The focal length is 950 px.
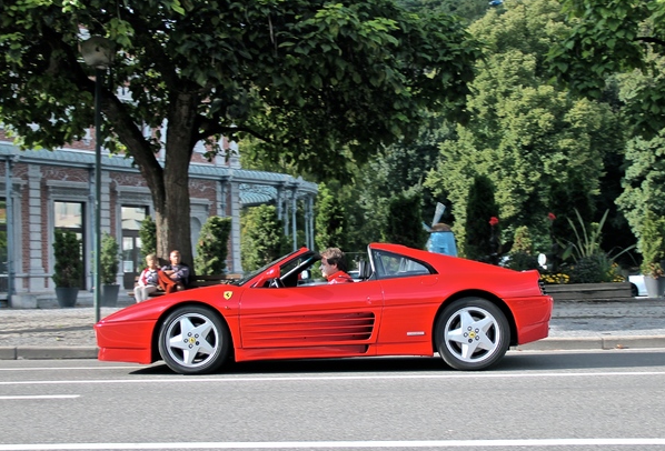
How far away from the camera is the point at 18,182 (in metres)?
33.0

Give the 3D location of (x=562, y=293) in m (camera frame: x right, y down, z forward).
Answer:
(4.71, 1.40, 19.41)

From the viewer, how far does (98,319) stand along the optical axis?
1390 cm

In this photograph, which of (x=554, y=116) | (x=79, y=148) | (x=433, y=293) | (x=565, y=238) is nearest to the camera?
(x=433, y=293)

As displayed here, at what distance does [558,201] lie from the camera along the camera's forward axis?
2532 centimetres

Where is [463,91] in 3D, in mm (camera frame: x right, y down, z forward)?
(2313, -2372, 16734)

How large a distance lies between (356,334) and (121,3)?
6366 mm

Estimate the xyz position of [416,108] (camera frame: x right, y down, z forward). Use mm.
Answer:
(1436, -2007, 16171)

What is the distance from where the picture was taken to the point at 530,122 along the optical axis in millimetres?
51506

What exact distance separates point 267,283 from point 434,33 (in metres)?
8.44

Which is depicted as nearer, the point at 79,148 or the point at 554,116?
the point at 79,148

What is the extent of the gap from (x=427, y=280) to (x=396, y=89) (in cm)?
608

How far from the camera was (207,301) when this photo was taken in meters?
9.62

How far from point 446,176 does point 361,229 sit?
8334 mm

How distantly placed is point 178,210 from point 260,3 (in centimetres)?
403

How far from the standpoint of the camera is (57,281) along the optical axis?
2859 centimetres

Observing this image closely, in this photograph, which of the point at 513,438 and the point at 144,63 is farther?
the point at 144,63

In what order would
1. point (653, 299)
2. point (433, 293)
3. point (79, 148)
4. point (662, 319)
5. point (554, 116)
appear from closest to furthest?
point (433, 293), point (662, 319), point (653, 299), point (79, 148), point (554, 116)

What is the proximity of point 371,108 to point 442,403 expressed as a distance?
9462mm

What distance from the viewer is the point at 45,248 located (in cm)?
3433

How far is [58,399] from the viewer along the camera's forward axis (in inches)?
318

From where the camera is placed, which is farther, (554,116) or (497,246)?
(554,116)

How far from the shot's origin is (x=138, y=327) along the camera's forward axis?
9.68 metres
